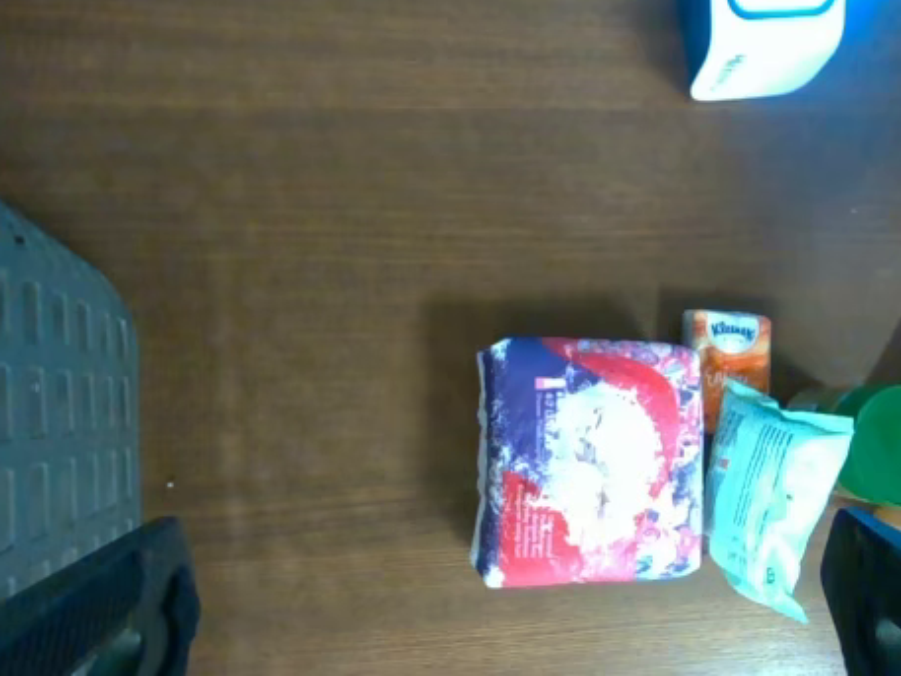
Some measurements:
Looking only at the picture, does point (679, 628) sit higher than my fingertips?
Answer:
No.
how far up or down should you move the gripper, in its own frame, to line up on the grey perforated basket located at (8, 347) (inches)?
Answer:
You'd move 1.7 in down.
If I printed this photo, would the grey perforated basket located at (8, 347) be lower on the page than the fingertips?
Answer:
No.
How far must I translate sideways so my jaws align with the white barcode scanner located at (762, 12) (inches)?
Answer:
It comes to 6.0 in to the right.
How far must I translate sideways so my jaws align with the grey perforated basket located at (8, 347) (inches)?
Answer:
It comes to 7.6 in to the left.
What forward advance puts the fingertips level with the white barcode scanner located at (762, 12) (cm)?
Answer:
I'd say 36.1 cm.
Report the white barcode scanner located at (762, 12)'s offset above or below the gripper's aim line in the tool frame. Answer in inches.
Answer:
You'd move 2.8 in up.
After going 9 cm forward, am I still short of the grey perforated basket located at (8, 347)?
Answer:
Yes
